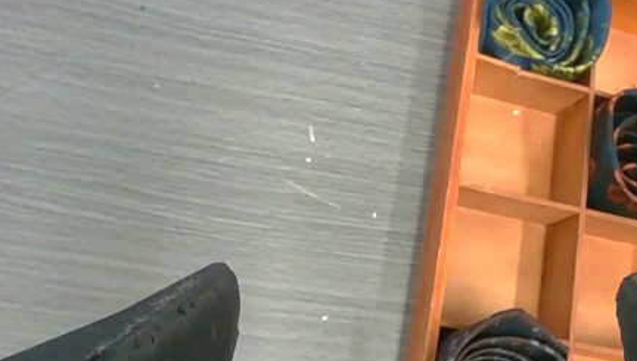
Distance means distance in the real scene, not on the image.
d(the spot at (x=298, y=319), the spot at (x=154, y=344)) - 12 inches.
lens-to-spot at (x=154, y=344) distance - 4 inches.
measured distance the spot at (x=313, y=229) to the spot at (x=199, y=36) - 6 inches.
